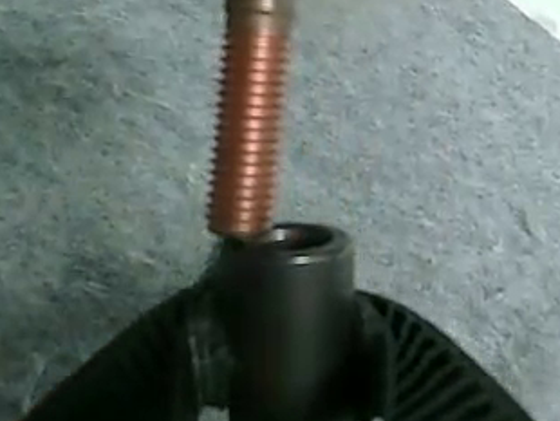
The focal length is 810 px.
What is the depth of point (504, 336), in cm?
27.4
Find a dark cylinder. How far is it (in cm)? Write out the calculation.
Position in the image: (286, 290)
Edge pixels: (234, 365), (347, 360)
Span in the image = √((347 - 234)² + (365 - 360)²) = 113 px
Physical span ≈ 1.5 cm
Depth = focal length · physical span / span in the image = 810 · 1.5 / 113 = 10.8 cm
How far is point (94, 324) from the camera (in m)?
0.215
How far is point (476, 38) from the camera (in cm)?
42.2
